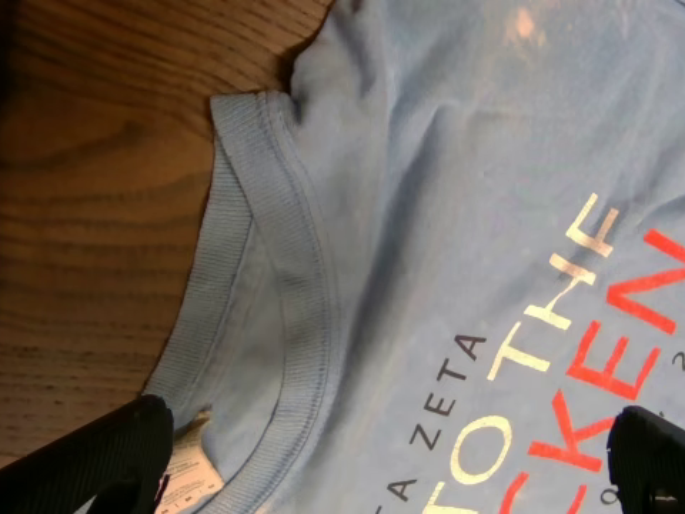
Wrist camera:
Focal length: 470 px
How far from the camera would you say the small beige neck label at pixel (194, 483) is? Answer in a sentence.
The small beige neck label at pixel (194, 483) sits 17.5 centimeters from the camera.
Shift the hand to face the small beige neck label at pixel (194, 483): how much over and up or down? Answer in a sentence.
To line the gripper up with the small beige neck label at pixel (194, 483), it should move 7.5 centimeters left and 8.2 centimeters down.
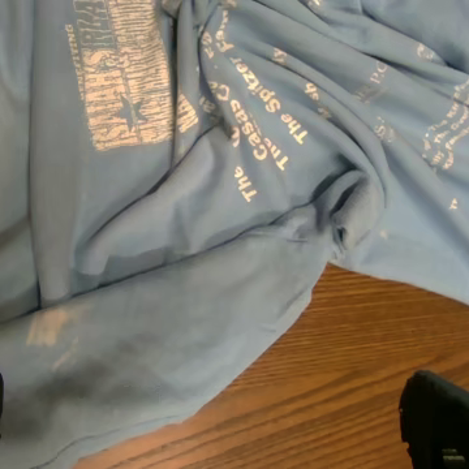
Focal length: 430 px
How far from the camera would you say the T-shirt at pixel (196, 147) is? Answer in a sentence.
The T-shirt sits 23.8 centimeters from the camera.
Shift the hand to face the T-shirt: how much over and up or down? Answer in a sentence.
To line the gripper up with the T-shirt, it should move 0.5 centimeters left and 1.2 centimeters up.
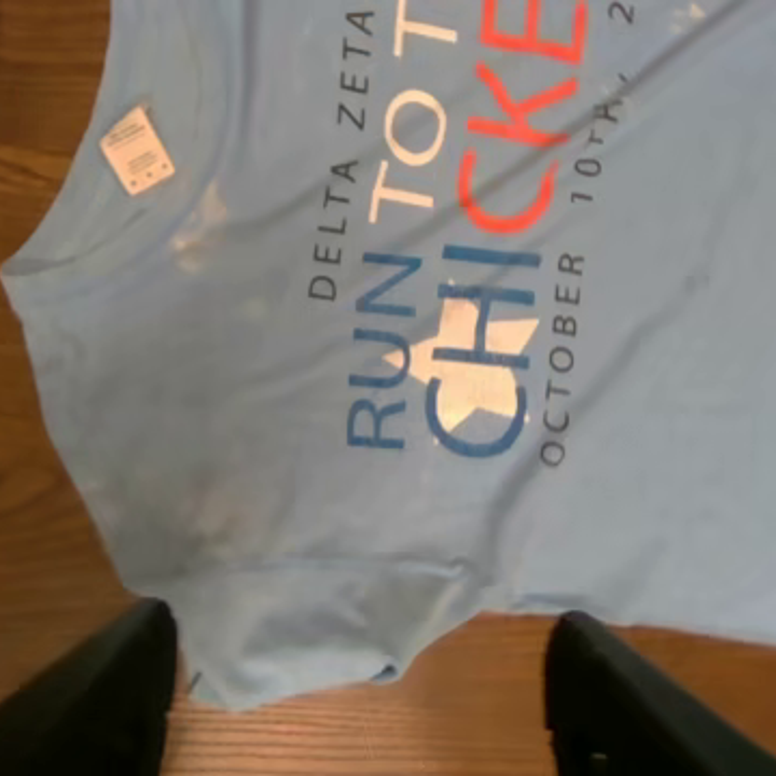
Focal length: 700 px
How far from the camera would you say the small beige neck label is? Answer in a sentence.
The small beige neck label sits 34.2 centimeters from the camera.
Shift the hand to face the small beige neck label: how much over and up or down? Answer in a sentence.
To line the gripper up with the small beige neck label, it should move 11.3 centimeters left and 2.5 centimeters up.
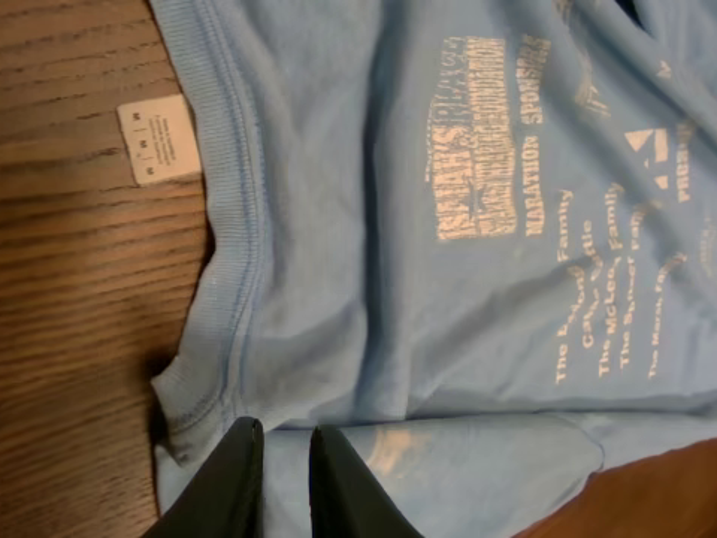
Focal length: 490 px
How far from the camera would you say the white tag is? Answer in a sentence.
The white tag sits 15.8 centimeters from the camera.
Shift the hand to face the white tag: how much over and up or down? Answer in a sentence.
To line the gripper up with the white tag, it should move 4.3 centimeters left and 4.6 centimeters up.
